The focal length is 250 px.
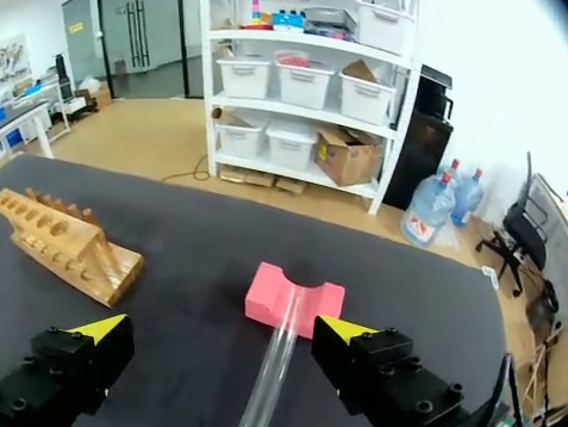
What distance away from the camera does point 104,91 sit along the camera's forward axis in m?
2.773

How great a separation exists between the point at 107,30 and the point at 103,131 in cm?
198.1

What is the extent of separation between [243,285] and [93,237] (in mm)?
154

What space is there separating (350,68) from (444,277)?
1.383 metres

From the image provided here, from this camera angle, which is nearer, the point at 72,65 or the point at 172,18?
the point at 172,18

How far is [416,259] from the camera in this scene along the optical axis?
12.54 inches

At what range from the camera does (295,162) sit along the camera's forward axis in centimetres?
153.6

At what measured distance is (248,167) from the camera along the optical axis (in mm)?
1611

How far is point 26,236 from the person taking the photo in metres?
0.212

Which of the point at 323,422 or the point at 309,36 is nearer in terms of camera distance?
the point at 323,422

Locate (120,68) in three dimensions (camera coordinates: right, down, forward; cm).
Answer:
(-236.5, -235.5, 283.7)

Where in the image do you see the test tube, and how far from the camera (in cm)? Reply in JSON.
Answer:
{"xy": [258, 412], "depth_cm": 15.8}

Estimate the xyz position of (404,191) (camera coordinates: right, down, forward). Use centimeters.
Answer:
(84.3, -16.0, 160.7)

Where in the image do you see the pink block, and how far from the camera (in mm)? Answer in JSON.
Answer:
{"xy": [266, 295], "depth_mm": 203}

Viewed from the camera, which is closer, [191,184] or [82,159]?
[191,184]

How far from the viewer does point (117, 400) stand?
13.3 cm

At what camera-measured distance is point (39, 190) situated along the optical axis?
30.9cm

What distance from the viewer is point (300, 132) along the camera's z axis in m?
1.475

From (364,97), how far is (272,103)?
508 millimetres
